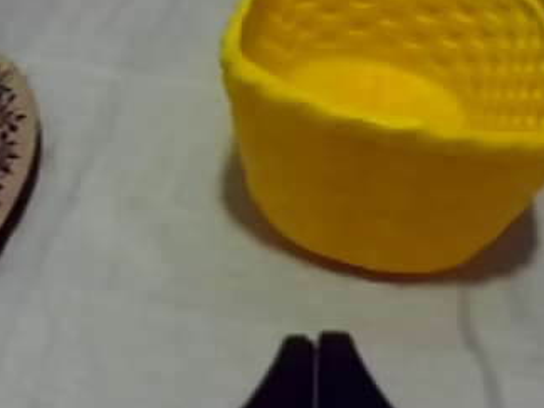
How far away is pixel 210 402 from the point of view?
0.278m

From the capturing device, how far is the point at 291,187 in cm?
30.1

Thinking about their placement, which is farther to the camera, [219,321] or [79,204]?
[79,204]

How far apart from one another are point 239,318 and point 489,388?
0.413 feet

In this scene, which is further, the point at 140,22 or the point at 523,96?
the point at 140,22

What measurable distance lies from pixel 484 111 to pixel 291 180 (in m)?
0.187

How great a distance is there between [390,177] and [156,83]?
0.709 feet

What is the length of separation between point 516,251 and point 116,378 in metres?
0.232

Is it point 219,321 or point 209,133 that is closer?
point 219,321

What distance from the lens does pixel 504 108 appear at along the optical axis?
0.394 metres

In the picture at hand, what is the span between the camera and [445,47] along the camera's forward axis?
44.3 cm

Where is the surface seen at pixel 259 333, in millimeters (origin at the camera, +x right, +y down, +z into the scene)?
(-6, 61, 306)

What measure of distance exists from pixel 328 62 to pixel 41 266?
249mm

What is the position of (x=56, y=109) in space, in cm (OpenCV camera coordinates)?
(-14.0, -6.0, 40.4)

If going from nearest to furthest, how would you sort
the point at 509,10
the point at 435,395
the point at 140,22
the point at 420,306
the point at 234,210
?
1. the point at 435,395
2. the point at 420,306
3. the point at 234,210
4. the point at 509,10
5. the point at 140,22

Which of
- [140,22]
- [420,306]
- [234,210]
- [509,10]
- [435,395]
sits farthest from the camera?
[140,22]

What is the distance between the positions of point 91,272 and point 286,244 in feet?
0.340

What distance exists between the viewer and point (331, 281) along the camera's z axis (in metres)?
0.332

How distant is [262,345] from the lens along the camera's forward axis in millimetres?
301

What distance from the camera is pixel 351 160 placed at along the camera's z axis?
10.67 inches

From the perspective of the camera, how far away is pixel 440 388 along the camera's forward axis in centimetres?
29.2

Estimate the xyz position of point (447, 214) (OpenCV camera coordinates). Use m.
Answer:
(0.079, 0.005, 0.289)

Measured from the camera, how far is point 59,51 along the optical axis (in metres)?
0.450
